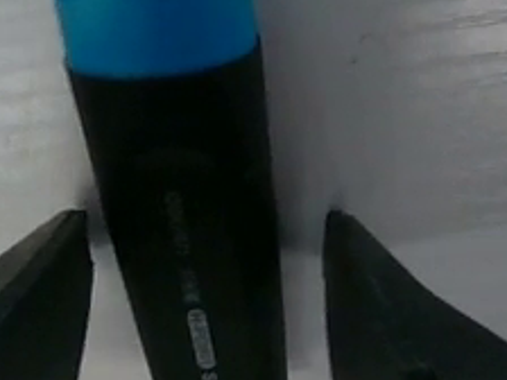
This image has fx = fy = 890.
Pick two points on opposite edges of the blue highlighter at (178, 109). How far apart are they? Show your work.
Actual size ≈ 2.6 cm
Opposite edges: (82, 126), (263, 96)
Size in the image = √((263 - 82)² + (126 - 96)²) = 183 px
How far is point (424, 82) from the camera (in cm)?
13.4
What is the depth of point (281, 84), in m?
0.135
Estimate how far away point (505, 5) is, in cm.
12.7
